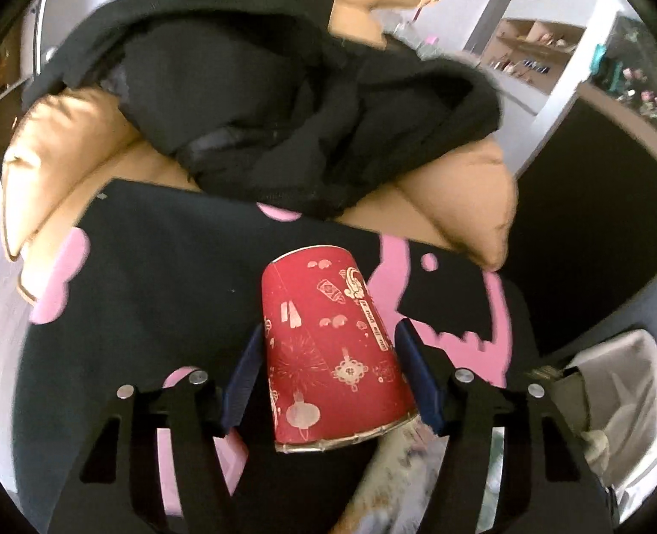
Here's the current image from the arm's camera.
[INFO] farthest of the spot at pixel [367, 266] and the spot at pixel [172, 403]: the spot at pixel [367, 266]
[INFO] larger camera distance the spot at pixel [222, 90] or the spot at pixel [136, 357]: the spot at pixel [222, 90]
[INFO] deeper object, the spot at pixel [218, 105] vs the spot at pixel [347, 293]: the spot at pixel [218, 105]
[INFO] Euclidean distance the spot at pixel [347, 293] to the spot at pixel [367, 266]: 4.3 inches
[INFO] the spot at pixel [495, 206] depth: 10.8 inches
[INFO] measured distance the spot at pixel [136, 357] to the spot at pixel [222, 90]: 9.8 inches
